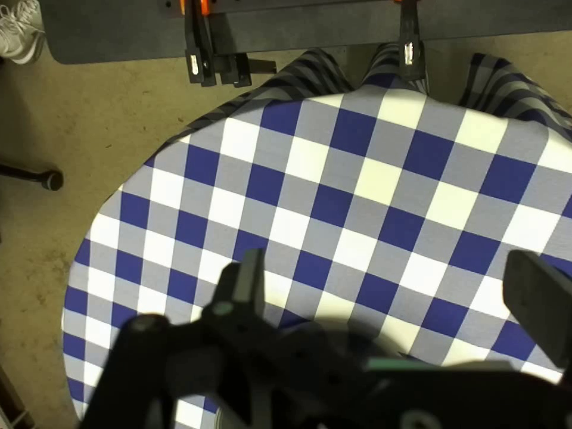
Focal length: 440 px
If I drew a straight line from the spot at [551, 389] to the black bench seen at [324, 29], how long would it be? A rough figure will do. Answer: 0.41 m.
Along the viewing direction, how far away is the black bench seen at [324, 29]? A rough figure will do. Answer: 0.44 m.
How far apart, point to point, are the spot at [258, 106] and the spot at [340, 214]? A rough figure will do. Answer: 0.15 m.
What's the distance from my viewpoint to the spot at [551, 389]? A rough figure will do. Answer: 0.09 m.
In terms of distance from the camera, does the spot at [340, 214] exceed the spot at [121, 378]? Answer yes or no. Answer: Yes.
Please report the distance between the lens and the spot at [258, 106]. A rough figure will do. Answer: 0.49 m.
